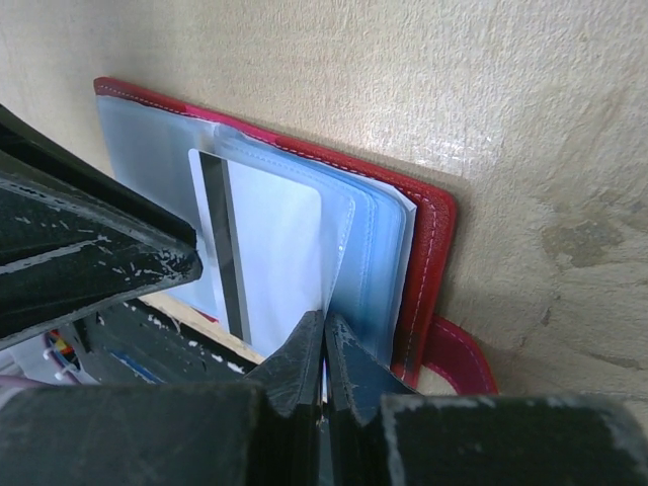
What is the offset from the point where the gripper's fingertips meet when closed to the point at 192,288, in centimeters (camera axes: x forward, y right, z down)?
(5.1, -6.0, -0.8)

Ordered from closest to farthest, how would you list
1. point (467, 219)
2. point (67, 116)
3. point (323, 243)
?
point (467, 219)
point (323, 243)
point (67, 116)

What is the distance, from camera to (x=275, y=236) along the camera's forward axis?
14.7 cm

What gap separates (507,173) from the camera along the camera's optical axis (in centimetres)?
9.9

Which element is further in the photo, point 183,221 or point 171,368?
point 171,368

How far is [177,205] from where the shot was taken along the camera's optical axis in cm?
17.8

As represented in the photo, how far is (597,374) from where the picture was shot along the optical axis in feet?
0.349

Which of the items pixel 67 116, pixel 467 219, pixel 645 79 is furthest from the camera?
pixel 67 116

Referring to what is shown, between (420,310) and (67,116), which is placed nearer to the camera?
(420,310)

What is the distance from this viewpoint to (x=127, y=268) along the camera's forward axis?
0.146 meters

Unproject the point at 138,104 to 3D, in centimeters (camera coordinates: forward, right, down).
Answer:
(16.9, -7.1, -5.3)

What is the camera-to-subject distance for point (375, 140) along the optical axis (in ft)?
0.383

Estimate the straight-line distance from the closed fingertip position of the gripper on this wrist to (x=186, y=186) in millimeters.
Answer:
75

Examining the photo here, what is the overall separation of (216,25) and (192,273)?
0.267 ft

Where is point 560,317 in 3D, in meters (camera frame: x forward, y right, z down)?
(0.106, 0.058, 0.018)

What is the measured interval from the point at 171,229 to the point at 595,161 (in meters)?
0.132

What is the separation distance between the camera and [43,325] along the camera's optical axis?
137 millimetres

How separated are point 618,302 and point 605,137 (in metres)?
0.037

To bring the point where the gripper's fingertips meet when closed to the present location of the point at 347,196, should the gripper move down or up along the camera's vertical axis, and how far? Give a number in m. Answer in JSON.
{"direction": "up", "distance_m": 0.041}

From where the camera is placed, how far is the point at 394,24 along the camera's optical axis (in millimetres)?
100

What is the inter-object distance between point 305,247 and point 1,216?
87 millimetres

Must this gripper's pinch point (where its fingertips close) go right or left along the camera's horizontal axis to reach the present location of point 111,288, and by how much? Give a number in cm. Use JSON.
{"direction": "left", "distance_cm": 7.1}

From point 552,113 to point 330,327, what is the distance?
7.6 cm

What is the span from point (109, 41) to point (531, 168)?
16.0 cm

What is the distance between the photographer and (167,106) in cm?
16.2

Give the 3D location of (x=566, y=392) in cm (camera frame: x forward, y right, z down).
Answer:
(11.4, 6.4, 4.0)

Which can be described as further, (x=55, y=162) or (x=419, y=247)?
(x=55, y=162)
